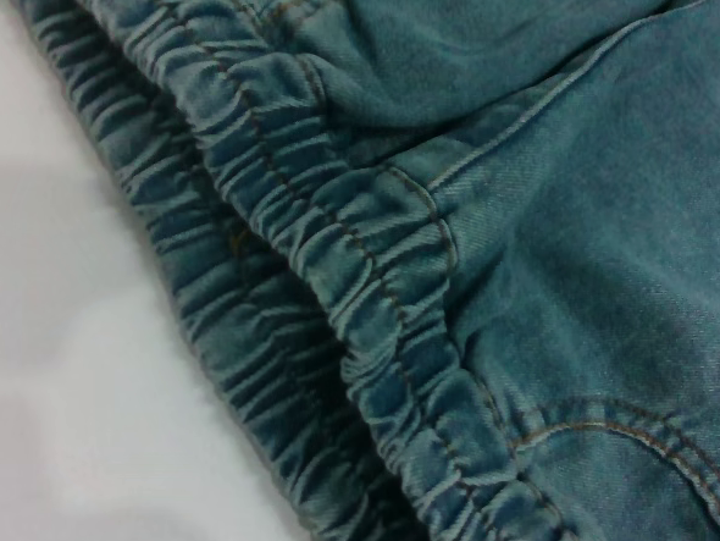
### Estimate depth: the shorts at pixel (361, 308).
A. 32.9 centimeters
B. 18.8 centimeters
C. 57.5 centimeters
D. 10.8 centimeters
B. 18.8 centimeters

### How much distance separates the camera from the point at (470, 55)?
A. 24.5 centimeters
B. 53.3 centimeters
A. 24.5 centimeters

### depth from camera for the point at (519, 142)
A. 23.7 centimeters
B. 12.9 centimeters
A. 23.7 centimeters

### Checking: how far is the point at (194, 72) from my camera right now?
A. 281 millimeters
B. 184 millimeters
B. 184 millimeters

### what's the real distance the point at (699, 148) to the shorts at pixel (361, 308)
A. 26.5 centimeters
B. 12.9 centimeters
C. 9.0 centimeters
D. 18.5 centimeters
D. 18.5 centimeters

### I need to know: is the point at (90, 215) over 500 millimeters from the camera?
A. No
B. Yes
A. No

